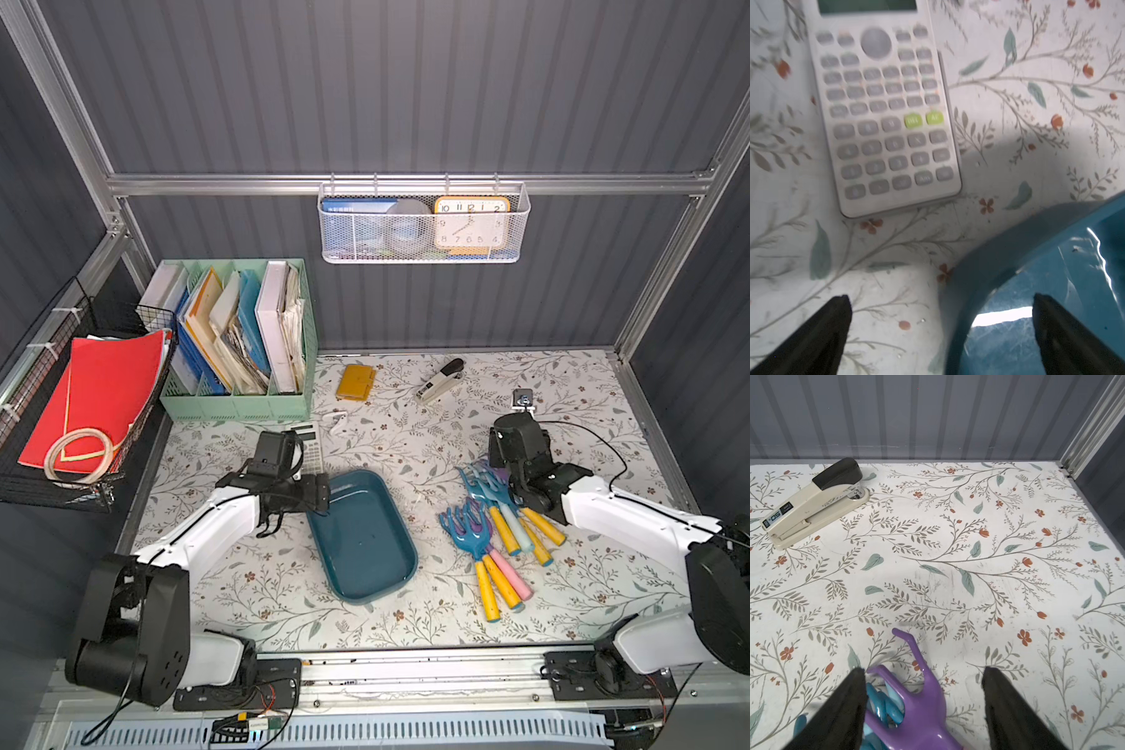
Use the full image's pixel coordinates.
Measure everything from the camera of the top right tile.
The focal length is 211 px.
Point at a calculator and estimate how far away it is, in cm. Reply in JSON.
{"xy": [888, 114], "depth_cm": 12.9}
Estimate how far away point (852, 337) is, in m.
0.134
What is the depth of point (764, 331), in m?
0.125
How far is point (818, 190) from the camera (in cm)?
13.4
